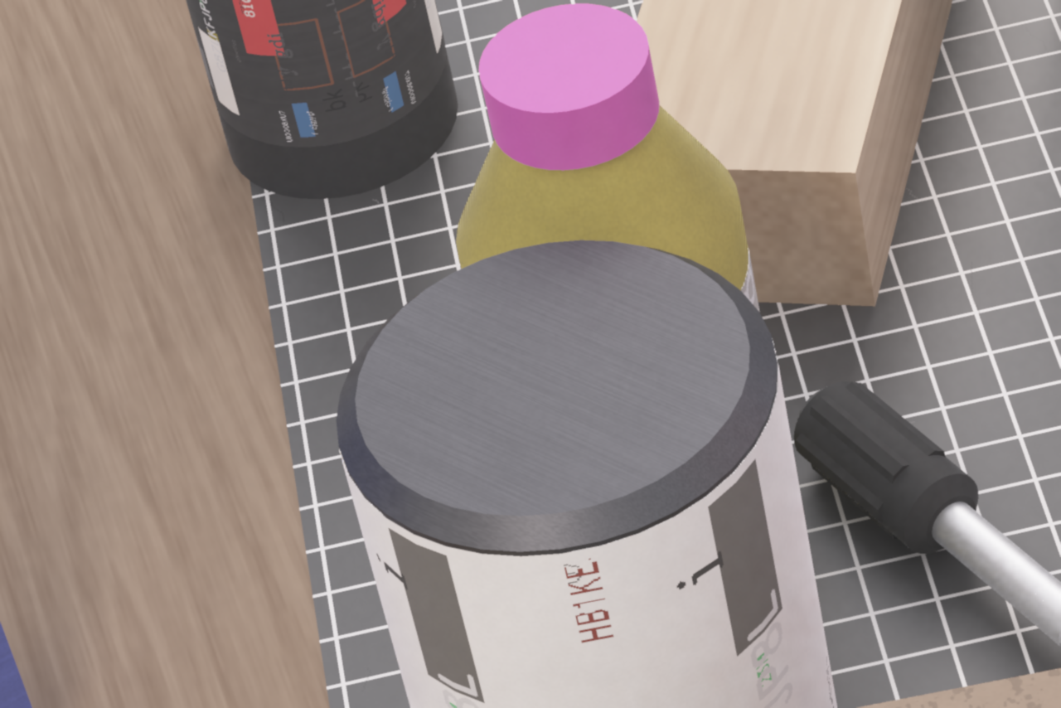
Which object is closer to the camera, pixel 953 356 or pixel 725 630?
pixel 725 630

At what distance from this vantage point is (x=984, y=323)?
2.681ft

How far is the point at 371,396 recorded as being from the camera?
0.667 meters

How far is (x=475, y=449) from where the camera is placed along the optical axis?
65.3cm

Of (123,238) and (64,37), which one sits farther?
(64,37)

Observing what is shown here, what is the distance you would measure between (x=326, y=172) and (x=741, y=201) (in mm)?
107

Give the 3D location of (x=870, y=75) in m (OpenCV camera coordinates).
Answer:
(0.070, -0.057, 0.824)

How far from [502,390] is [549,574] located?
0.036 m

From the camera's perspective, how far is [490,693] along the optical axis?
66.8 cm

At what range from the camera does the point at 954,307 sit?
32.37 inches

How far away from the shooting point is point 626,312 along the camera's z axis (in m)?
0.672

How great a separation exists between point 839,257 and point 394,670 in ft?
0.421

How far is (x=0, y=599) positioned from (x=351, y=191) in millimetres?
131

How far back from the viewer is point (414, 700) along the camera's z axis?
69.5cm

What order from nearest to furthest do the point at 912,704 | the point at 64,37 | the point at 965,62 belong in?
1. the point at 912,704
2. the point at 965,62
3. the point at 64,37

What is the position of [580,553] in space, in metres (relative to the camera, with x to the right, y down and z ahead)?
(0.008, 0.032, 0.640)

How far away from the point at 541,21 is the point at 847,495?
127 mm

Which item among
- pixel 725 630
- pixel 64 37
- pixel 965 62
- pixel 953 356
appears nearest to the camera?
pixel 725 630

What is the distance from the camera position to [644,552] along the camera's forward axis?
2.109ft

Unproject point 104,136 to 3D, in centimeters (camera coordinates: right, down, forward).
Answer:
(-9.7, -4.9, 91.2)

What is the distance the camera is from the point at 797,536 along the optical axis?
2.223 ft

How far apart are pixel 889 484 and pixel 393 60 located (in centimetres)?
16.5
